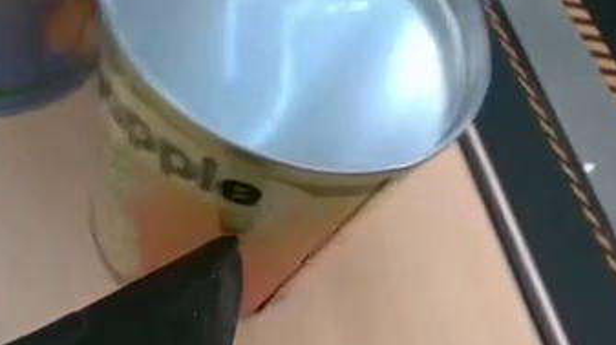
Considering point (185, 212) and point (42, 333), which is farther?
point (185, 212)

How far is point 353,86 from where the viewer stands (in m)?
0.104

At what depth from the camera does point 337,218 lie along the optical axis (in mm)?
114

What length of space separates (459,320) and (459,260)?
21mm

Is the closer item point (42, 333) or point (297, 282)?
point (42, 333)

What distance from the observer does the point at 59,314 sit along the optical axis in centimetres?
16.3

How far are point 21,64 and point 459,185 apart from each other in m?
0.145

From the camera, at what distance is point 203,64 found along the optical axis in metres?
0.097

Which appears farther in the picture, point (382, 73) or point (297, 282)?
point (297, 282)

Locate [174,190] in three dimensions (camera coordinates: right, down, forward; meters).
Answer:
(-0.023, 0.003, 0.111)

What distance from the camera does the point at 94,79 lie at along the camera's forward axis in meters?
0.195

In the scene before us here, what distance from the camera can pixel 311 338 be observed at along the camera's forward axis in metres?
0.179

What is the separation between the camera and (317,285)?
186 mm

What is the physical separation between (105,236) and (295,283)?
0.183 feet

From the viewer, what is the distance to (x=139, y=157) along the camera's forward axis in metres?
0.110

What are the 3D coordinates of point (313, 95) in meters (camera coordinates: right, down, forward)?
(0.001, -0.013, 0.101)

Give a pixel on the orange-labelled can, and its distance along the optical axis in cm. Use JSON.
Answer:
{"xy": [289, 8], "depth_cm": 10.7}

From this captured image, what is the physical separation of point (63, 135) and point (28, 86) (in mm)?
17
